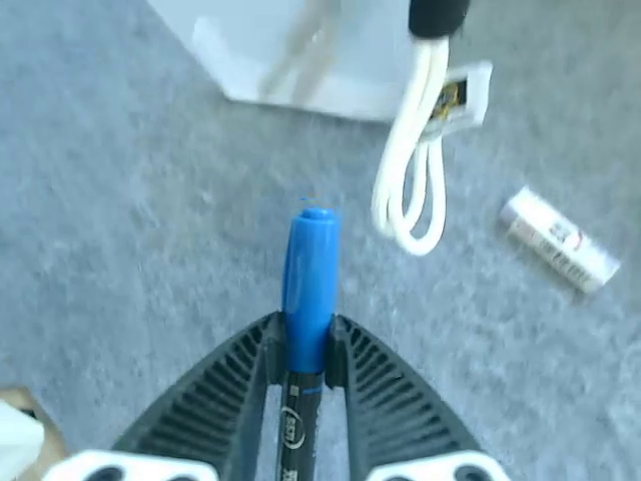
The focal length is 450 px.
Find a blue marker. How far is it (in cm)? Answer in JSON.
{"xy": [307, 281], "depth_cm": 12.0}
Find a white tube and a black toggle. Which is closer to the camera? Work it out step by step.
White tube: pixel (559, 241), depth ≈ 22.7 cm
Black toggle: pixel (437, 15), depth ≈ 13.3 cm
Comparison: 13.3 < 22.7
Answer: black toggle
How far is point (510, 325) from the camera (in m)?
0.22
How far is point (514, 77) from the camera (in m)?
0.30
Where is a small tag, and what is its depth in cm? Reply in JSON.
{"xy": [463, 93], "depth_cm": 16.4}
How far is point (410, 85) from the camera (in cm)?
15.1
